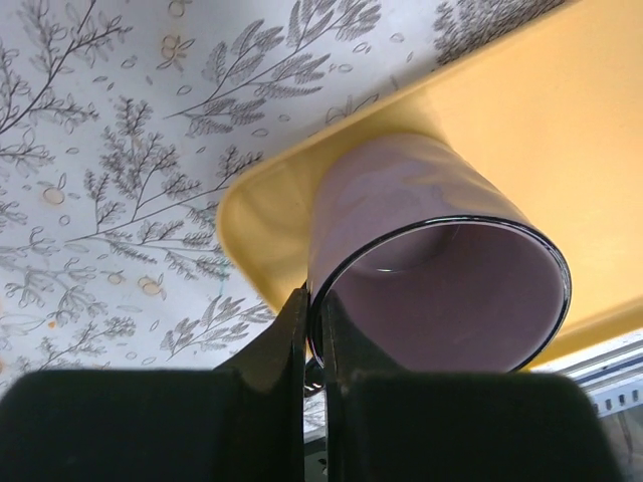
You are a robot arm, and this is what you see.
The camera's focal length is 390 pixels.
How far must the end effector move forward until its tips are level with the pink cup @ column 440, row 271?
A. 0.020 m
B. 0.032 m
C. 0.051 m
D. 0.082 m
B
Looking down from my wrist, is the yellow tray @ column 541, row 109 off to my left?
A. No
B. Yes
A
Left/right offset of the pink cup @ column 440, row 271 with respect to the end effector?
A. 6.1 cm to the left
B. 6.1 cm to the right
B
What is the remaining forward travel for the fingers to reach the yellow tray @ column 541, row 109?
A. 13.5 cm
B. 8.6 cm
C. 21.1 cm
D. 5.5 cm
B
